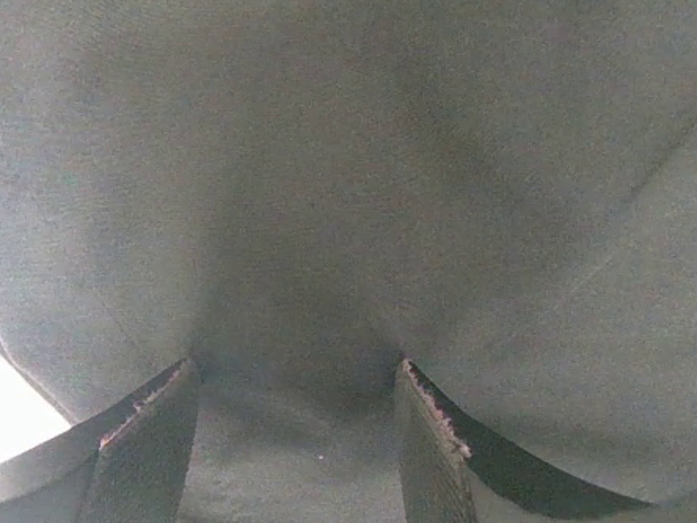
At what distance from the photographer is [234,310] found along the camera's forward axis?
13.8cm

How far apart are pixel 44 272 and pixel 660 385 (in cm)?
14.9

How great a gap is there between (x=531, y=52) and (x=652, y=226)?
0.161 feet

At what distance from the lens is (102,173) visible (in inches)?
4.65

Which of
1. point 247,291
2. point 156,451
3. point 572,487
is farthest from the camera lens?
point 247,291

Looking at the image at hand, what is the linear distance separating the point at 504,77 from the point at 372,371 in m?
0.072

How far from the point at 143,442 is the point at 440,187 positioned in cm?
7.5

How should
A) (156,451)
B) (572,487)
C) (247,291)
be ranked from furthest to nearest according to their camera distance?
(247,291)
(156,451)
(572,487)

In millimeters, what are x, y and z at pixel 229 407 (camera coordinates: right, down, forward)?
(-30, 36, 151)

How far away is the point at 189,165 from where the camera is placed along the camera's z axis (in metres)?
0.120

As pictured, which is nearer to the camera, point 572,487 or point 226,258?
point 572,487

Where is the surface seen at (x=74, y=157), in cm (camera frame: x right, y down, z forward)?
(-5.2, -2.0, 11.6)

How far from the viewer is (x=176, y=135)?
0.117 m

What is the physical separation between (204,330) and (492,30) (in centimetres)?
8.6

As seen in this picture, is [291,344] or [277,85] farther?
[291,344]

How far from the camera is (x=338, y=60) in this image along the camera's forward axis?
11.3 centimetres

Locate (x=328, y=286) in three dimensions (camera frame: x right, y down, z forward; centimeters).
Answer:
(-0.4, 0.6, 13.6)

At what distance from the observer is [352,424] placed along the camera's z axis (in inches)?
6.18

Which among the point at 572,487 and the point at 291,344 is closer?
the point at 572,487

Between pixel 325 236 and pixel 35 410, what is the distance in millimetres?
94

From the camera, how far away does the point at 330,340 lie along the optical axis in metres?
0.143

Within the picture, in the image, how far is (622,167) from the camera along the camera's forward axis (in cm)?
12.8

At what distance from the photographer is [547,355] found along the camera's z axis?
0.498ft
